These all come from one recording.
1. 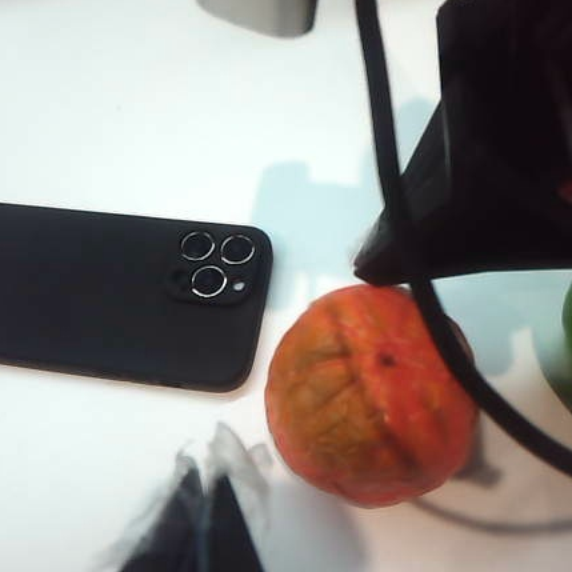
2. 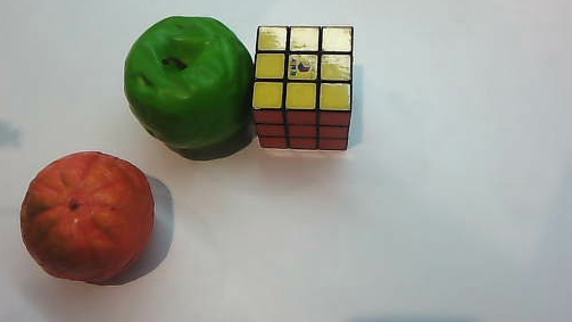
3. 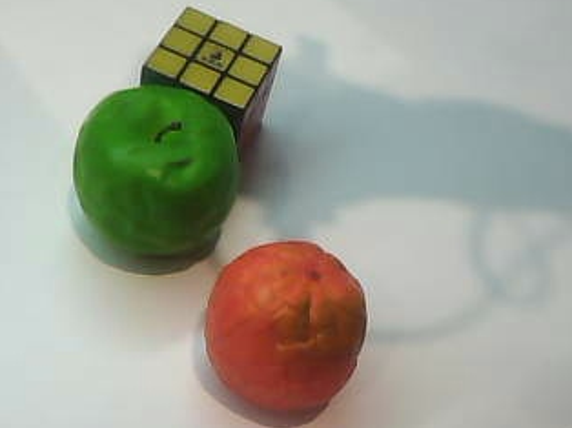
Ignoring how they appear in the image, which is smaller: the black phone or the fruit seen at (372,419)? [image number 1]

the fruit

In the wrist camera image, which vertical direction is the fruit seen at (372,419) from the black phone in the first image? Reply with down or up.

down

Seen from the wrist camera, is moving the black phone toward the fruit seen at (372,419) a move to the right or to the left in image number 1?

right

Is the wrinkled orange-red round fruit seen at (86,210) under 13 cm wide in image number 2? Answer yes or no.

yes

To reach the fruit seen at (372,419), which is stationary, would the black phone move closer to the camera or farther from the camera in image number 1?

closer

